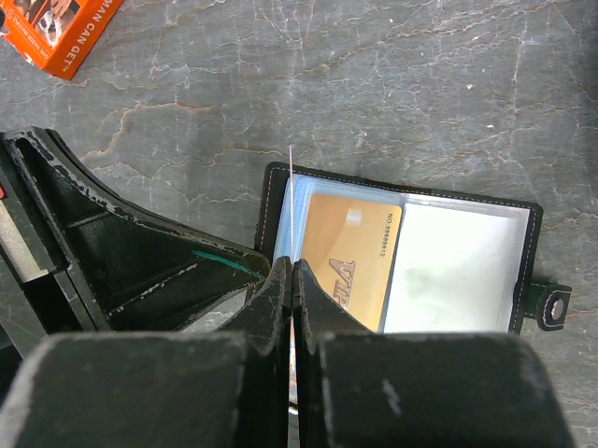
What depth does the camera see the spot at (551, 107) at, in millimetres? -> Around 196 millimetres
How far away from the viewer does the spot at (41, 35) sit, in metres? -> Around 0.282 metres
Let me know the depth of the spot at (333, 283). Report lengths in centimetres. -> Around 22.6 centimetres
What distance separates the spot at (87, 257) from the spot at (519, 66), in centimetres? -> Around 23.7 centimetres
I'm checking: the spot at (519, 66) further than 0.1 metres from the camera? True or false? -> True
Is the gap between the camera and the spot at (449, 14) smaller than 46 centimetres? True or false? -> True
